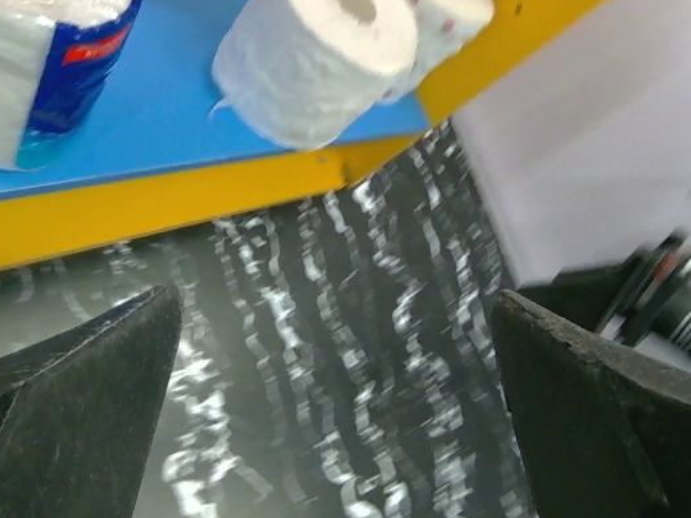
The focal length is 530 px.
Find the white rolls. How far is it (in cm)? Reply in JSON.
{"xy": [316, 52], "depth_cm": 31.7}
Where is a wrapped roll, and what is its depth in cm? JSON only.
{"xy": [15, 40], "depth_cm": 19.7}
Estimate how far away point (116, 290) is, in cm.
42.7
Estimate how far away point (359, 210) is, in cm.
62.1
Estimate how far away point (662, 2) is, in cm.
62.1
